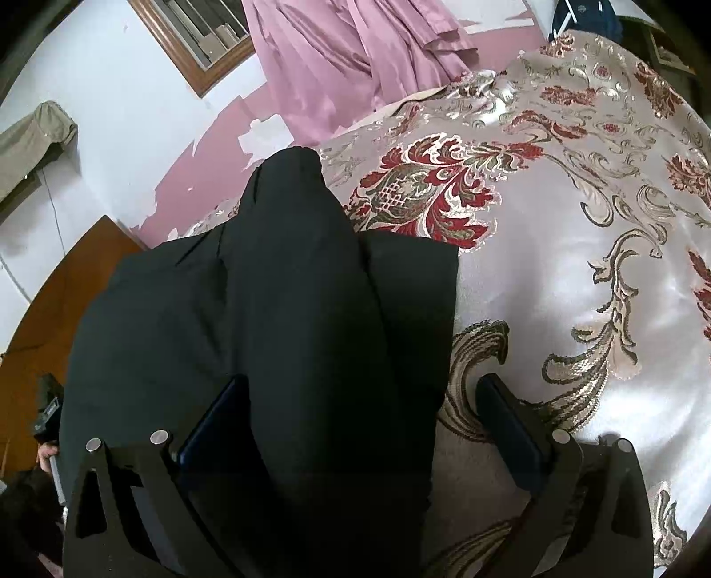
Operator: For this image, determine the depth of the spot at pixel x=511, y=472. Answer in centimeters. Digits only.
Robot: 6.6
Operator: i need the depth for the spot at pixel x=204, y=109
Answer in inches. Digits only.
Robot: 29.2
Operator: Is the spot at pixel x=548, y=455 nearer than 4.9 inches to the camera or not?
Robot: Yes
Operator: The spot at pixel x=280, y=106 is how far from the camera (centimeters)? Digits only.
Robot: 72.7
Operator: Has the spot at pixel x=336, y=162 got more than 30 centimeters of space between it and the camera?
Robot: Yes
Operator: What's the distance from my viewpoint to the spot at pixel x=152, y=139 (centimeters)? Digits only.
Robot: 79.4
